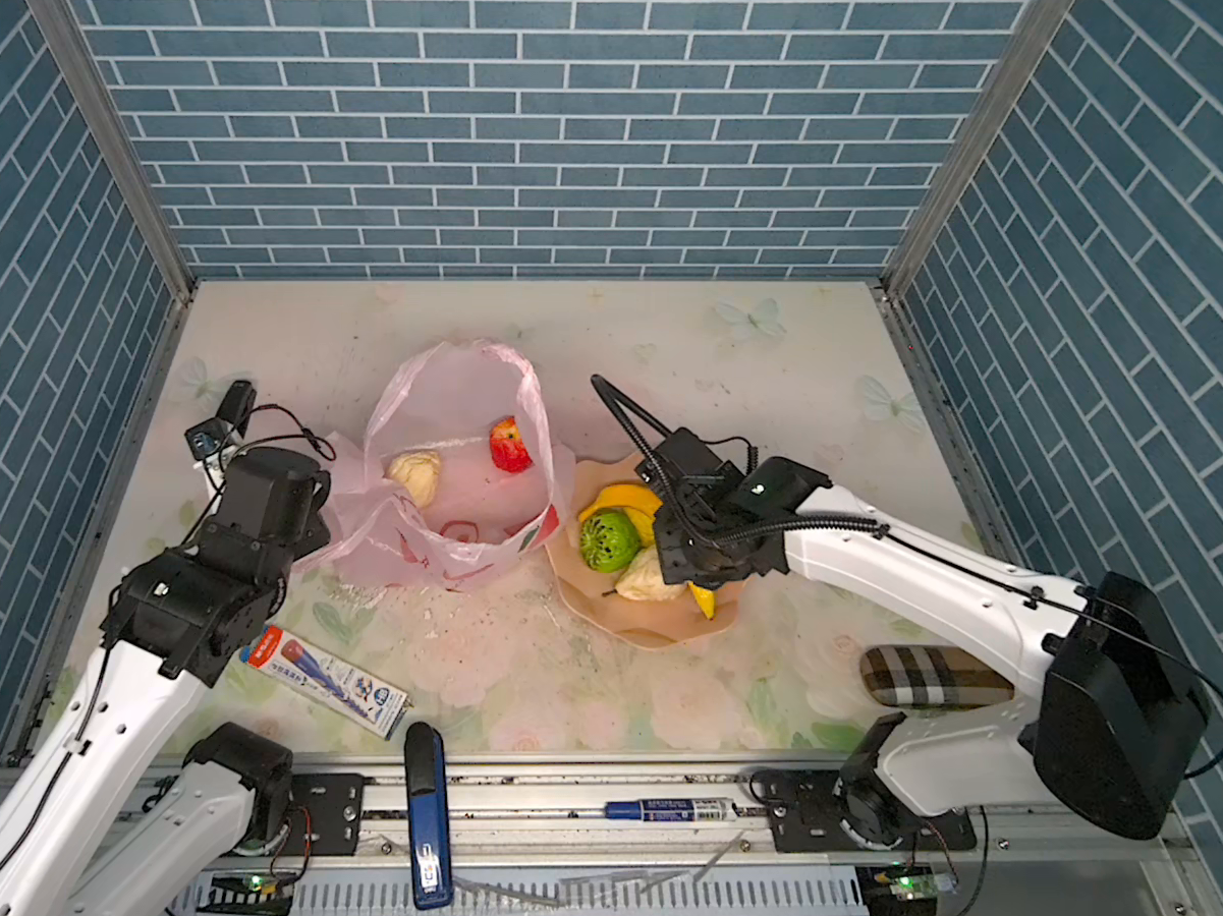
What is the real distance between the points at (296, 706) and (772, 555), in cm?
55.0
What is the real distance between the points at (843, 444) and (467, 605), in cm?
56.8
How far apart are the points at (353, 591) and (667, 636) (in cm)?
37.0
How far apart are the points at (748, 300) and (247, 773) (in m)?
0.95
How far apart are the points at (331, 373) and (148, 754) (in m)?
0.68
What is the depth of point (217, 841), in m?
0.60
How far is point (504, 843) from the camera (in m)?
0.74
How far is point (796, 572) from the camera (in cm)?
57.8
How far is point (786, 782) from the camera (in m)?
0.77
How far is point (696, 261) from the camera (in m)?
1.24
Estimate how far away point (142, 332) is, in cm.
115.9
